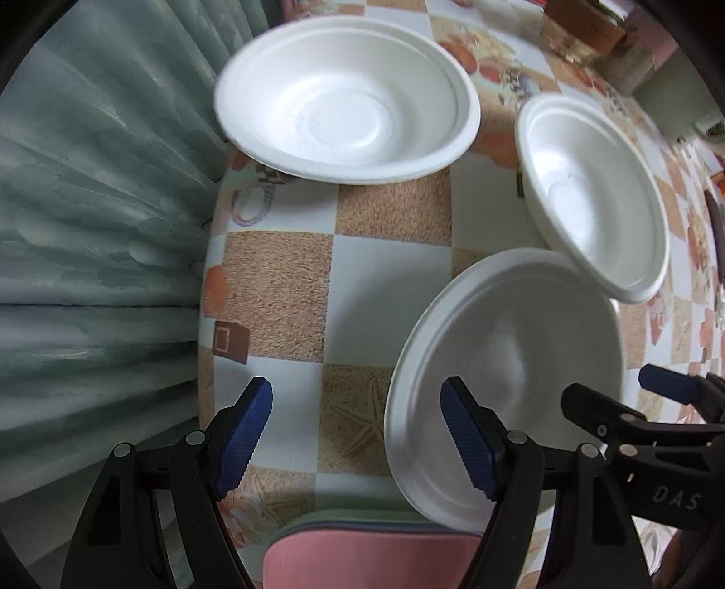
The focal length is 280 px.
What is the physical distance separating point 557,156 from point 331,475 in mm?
260

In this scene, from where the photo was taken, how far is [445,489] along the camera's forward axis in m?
0.102

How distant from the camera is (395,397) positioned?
0.096 m

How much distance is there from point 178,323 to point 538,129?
75.0 centimetres

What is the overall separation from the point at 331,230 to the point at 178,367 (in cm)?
68.3

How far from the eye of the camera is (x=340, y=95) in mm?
140

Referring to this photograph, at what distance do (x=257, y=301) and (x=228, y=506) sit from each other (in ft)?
0.462

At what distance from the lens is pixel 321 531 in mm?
106

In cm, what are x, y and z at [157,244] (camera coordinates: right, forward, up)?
(-46.8, 51.7, 14.8)

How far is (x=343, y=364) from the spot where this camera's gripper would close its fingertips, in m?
0.013

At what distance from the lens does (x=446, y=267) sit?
0.141 meters

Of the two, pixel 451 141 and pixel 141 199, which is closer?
pixel 451 141

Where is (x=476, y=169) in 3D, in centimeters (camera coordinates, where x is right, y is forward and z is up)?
(7.2, 14.3, 8.4)

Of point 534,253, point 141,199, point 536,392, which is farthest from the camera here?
point 141,199

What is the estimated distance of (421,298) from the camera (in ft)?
0.460

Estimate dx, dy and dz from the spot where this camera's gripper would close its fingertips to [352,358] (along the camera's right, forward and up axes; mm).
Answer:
(-3, 9, 9)

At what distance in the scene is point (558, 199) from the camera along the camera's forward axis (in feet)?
0.459

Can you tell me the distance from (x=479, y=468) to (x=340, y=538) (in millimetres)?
92

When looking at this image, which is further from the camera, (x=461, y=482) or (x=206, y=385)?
(x=206, y=385)

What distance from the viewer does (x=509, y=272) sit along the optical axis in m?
0.100

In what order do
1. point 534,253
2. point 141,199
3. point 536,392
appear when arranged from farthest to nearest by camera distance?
1. point 141,199
2. point 536,392
3. point 534,253

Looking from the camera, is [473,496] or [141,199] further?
[141,199]

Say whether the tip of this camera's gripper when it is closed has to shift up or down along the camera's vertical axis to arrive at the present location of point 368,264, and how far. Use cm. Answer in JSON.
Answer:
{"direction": "up", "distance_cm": 5.7}

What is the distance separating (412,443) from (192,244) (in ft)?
2.385

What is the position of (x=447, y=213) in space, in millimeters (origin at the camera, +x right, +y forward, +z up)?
(49, 143, 52)

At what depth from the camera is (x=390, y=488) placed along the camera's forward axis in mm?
134

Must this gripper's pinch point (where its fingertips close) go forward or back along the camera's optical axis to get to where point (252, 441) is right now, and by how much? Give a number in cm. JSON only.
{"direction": "back", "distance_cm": 4.5}
